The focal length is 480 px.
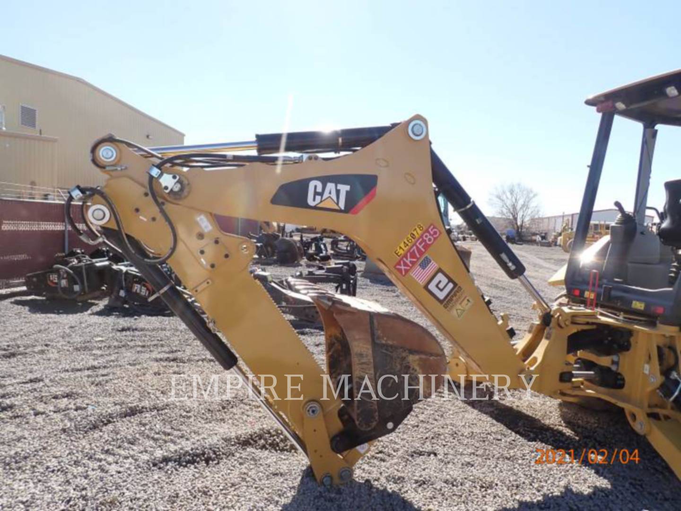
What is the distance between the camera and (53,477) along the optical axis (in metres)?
2.94

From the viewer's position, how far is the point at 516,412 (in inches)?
165

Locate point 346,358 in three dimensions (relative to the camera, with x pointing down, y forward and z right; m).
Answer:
(0.64, 2.96, 0.04)

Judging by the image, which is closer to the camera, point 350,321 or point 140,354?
point 350,321

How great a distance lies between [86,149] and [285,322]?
98.3ft

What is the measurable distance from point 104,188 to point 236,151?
734 mm

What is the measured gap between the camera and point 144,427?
3.61 m

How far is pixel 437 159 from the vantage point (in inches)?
114

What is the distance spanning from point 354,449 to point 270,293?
16.7 feet

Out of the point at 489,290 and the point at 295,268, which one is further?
the point at 295,268

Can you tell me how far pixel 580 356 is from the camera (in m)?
3.97

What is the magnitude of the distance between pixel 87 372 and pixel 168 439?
1943mm

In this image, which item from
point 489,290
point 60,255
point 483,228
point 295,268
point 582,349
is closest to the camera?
point 483,228

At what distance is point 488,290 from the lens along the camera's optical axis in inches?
497

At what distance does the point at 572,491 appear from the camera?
2990 millimetres

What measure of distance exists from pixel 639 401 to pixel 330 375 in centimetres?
226

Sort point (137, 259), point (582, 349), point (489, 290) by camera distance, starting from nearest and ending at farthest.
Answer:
point (137, 259), point (582, 349), point (489, 290)

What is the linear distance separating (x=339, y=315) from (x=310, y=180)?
2.54 ft

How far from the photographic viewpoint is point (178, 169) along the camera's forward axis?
2.59 metres

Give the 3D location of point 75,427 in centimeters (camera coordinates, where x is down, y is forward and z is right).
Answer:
(129, 357, -198)

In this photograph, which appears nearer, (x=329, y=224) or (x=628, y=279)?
(x=329, y=224)

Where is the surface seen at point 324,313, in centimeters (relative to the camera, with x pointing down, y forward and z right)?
(38, 311, -10)

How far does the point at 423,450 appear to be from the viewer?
341 cm
